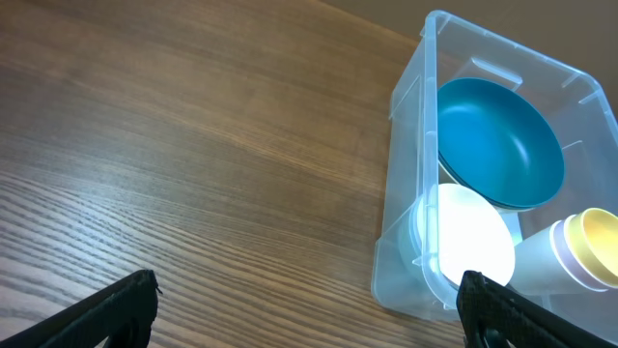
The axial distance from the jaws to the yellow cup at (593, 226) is 7.4in.
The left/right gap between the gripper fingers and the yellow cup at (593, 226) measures 11.2in to the right.
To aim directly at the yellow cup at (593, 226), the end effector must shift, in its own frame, down.
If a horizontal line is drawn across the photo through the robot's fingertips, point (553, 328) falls below it.
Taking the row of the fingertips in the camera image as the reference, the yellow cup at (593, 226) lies above it.
